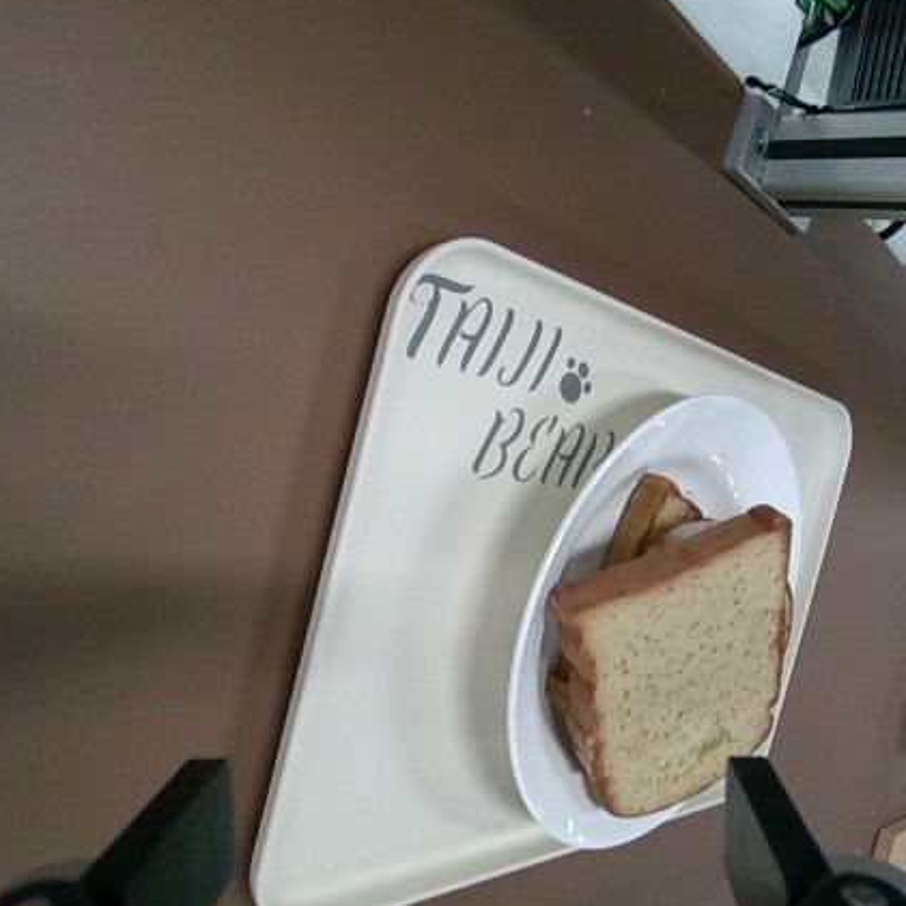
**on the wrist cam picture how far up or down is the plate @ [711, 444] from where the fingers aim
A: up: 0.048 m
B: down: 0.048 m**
A

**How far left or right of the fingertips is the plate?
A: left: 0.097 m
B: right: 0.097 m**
B

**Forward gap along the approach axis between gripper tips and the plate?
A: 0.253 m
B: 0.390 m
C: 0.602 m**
A

